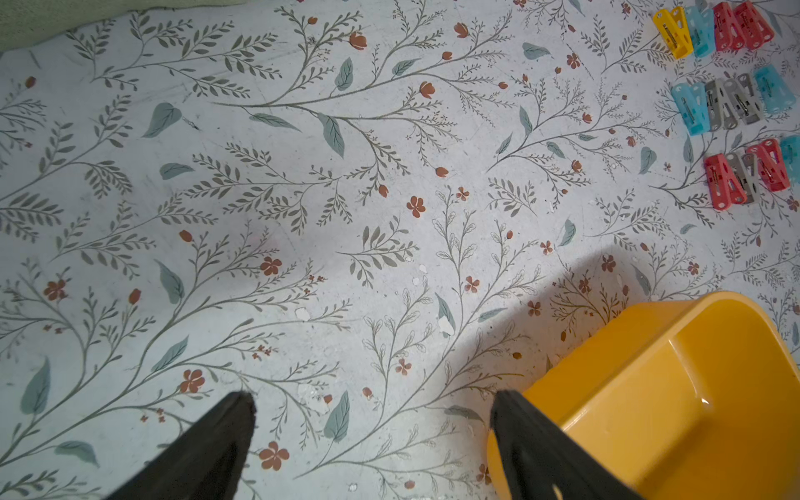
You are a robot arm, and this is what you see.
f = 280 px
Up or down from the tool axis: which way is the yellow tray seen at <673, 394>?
Down

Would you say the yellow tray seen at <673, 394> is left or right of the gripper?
Right

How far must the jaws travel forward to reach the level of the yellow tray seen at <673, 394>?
Roughly 12 cm

